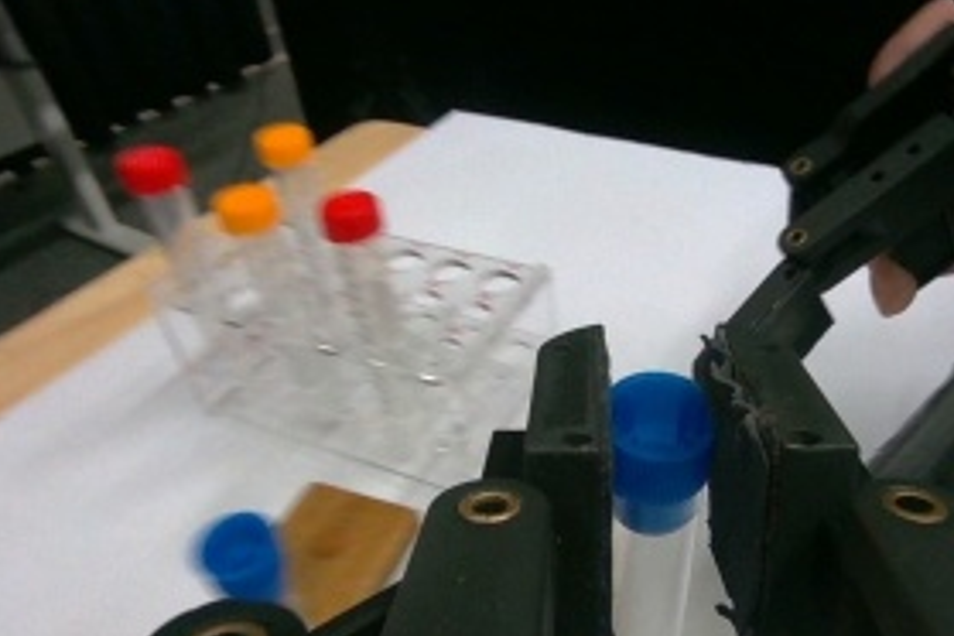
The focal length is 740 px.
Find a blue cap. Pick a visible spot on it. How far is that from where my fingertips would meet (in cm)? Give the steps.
Where the fingertips would meet: pixel (655, 409), depth ≈ 11.2 cm
Blue cap: pixel (661, 405), depth ≈ 9.2 cm
Forward = object depth - fingertip depth = 9.2 - 11.2 = -2.0 cm
Right of the fingertips ≈ -0.1 cm
Down from the fingertips ≈ -0.2 cm
Straight-line distance = √(forward² + right² + down²) = √((-2.0)² + (-0.1)² + (-0.2)²) = 2.0 cm
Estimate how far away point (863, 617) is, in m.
0.07
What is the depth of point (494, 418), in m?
0.33
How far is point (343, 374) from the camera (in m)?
0.30
